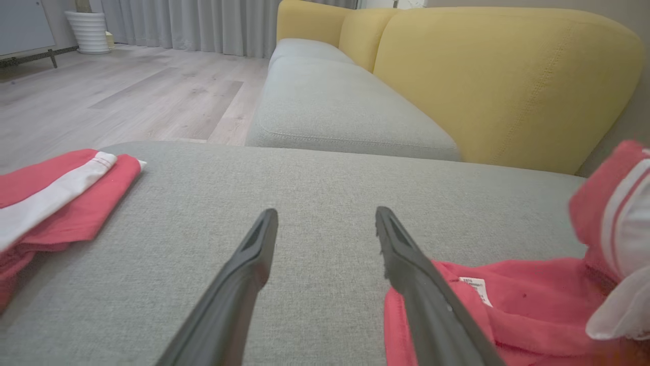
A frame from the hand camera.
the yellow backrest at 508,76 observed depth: 0.578 meters
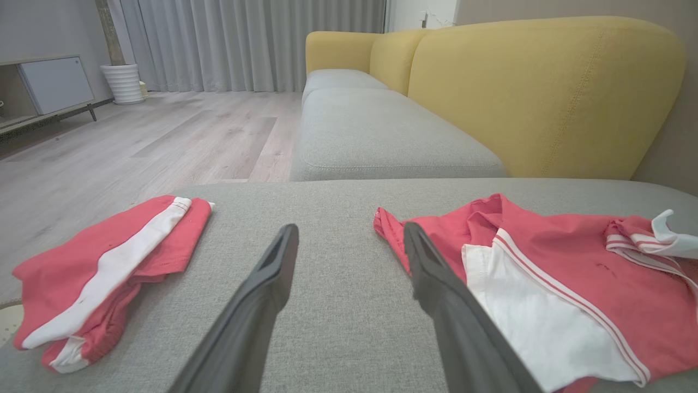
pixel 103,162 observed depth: 1.412 meters
